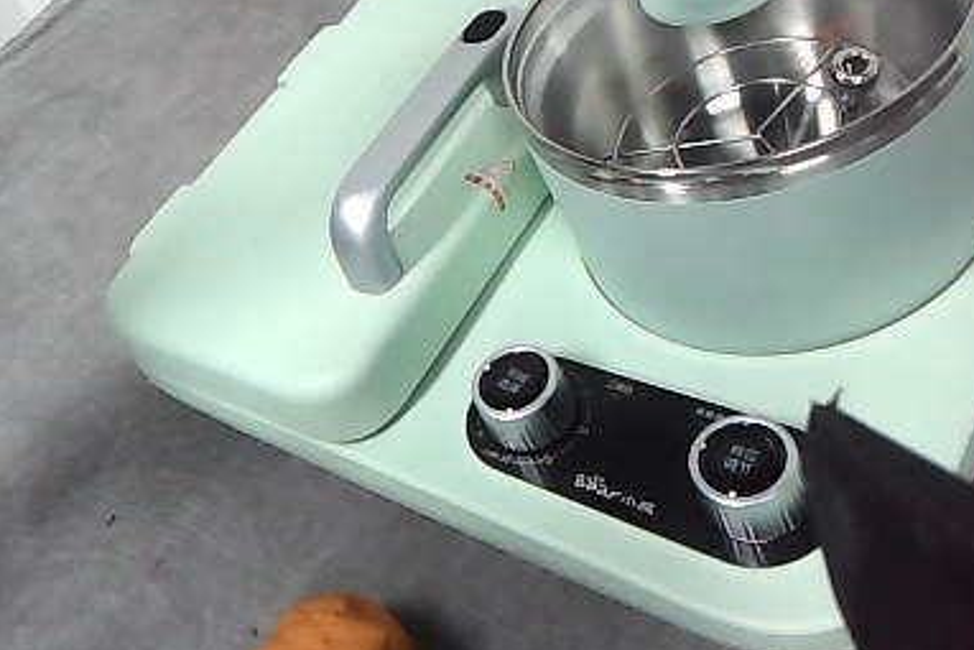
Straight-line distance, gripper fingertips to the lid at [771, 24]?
298mm.

